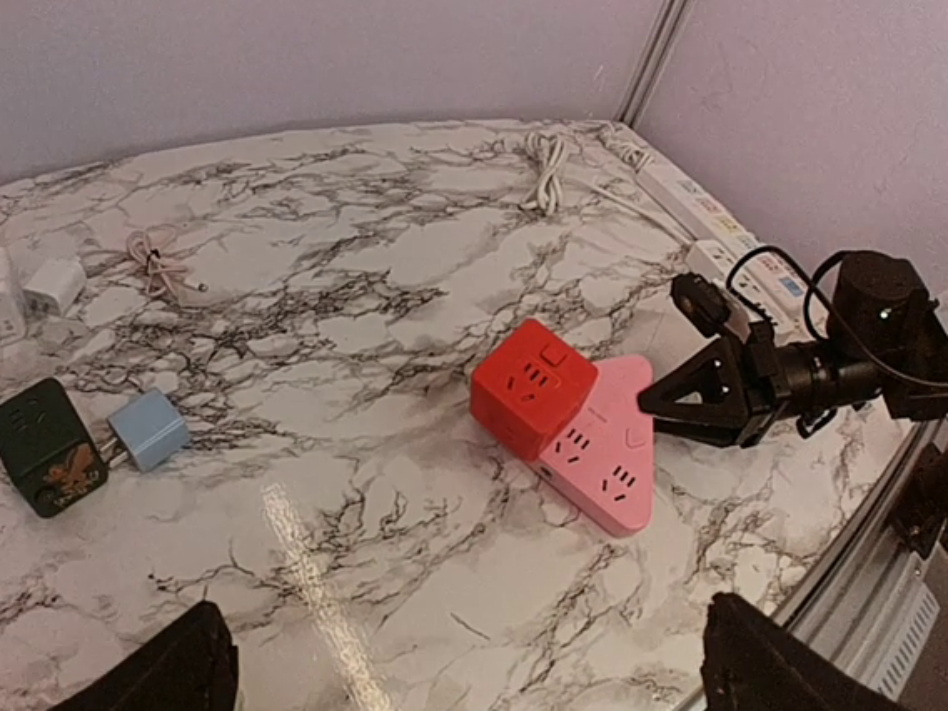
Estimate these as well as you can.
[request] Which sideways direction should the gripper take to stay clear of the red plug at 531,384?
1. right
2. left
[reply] 2. left
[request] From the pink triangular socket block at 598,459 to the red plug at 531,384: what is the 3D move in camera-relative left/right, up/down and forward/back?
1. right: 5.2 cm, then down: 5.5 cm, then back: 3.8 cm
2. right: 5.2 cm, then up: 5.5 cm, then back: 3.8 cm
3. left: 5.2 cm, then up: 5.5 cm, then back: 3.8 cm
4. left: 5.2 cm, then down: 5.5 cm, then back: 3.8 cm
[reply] 3. left: 5.2 cm, then up: 5.5 cm, then back: 3.8 cm
